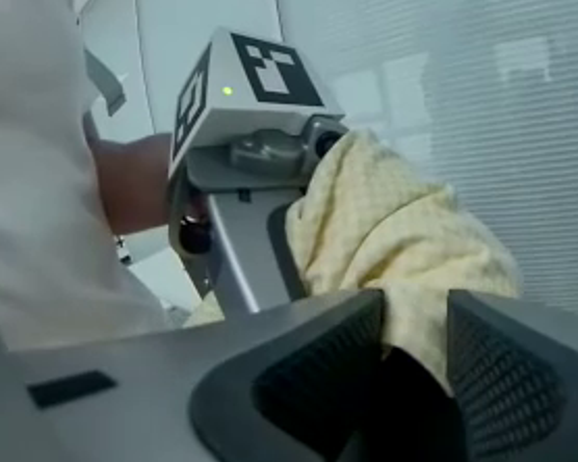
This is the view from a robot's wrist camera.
What depth would a depth sensor at the camera report for point (389, 103)?
Answer: Around 88.5 centimeters
how far point (163, 59) from point (389, 103)
Answer: Around 132.5 centimeters
is the camera less than 100 centimeters away from point (163, 59)
Answer yes or no.
Answer: No
Point (524, 157) is how far from the camera?
Answer: Around 67.6 centimeters
I want to know how far point (560, 267) is from the camera.
Answer: Around 73.6 centimeters
So how far is point (524, 157) from point (518, 65)?
Answer: Around 26.7 centimeters
